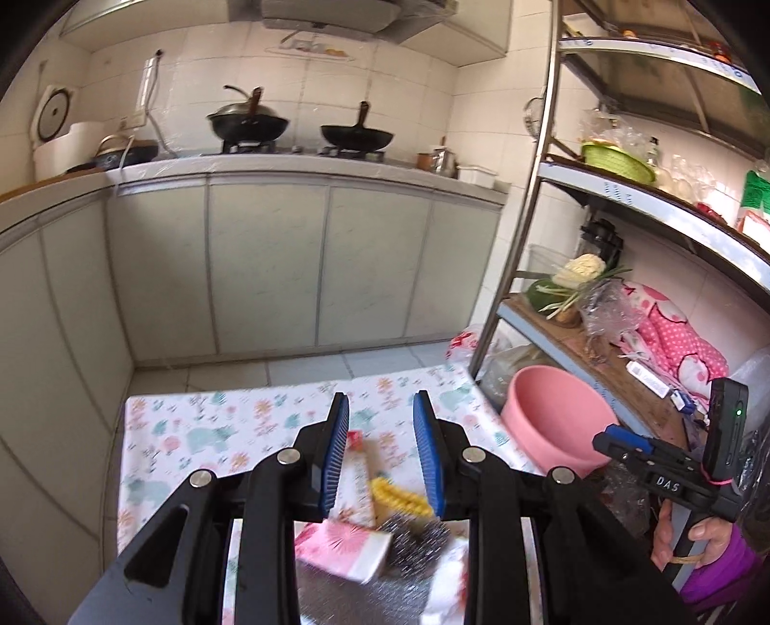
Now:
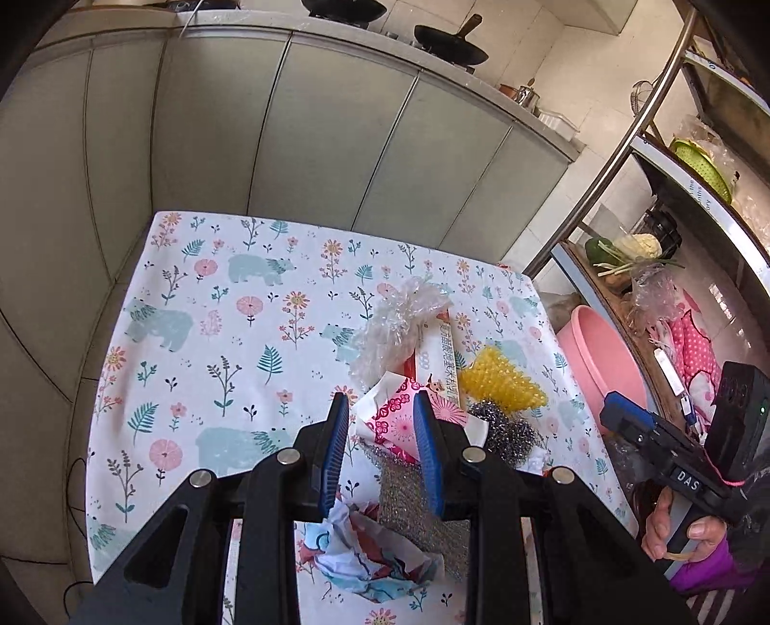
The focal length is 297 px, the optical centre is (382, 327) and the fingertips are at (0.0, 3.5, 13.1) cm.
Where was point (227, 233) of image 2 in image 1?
[181, 412]
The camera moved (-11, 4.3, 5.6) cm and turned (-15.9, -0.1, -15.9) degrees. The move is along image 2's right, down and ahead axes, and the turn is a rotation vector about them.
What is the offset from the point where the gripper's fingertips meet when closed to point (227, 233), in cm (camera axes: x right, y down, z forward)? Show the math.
Same point in image 1: (181, 412)
Lens distortion: too large to triangulate
Estimated depth ≈ 25.7 cm
Right of the camera ≈ -15.5 cm
Down from the camera ≈ -9.4 cm
From the fingertips = (right, down, depth) − fingertips = (-15.5, -9.4, 25.7) − (0.0, 3.5, 13.1) = (-15.5, -12.9, 12.6) cm
Between the fingers? no
